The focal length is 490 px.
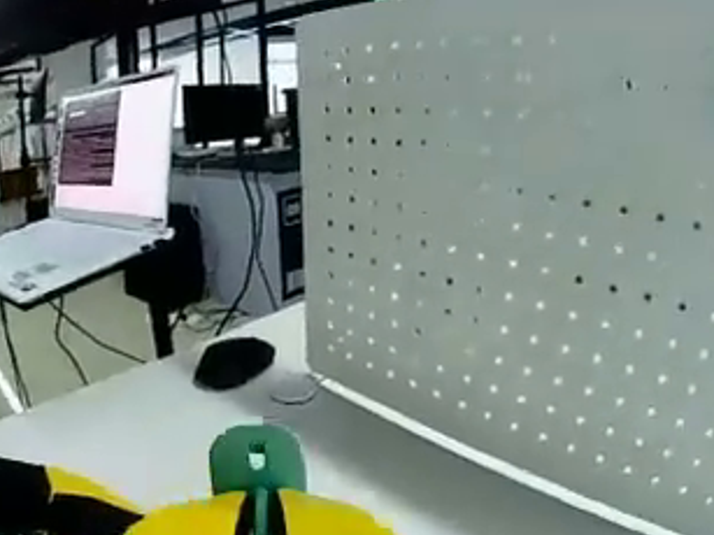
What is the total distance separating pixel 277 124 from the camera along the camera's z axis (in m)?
3.396

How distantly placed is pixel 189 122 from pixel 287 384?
261.4 cm

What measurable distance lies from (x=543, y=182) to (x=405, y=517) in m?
0.261

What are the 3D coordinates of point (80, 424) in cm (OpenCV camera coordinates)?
(-27.2, 16.3, 42.0)

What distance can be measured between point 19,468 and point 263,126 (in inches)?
118.98

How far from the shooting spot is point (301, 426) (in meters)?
0.451

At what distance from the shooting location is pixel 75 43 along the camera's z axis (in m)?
0.580

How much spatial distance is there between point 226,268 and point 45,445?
220.0 centimetres

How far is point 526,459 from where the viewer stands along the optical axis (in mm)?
371

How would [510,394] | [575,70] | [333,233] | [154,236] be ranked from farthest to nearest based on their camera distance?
[154,236] → [333,233] → [510,394] → [575,70]

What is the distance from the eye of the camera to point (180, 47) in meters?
4.981

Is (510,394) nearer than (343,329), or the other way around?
(510,394)

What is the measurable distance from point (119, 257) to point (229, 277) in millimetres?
1983

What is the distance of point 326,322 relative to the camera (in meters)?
0.498

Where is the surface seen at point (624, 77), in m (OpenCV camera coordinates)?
(0.173, -0.114, 0.259)

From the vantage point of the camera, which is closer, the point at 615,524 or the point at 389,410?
the point at 615,524

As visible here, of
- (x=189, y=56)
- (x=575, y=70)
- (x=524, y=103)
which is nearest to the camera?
(x=575, y=70)

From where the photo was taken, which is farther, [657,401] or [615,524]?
[615,524]

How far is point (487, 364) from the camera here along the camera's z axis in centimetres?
38.0

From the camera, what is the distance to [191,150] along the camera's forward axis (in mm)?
3078

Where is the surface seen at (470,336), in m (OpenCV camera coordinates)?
(0.093, 0.054, 0.386)

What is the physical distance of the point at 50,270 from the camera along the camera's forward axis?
21.47 inches

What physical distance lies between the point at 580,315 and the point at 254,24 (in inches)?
188.90
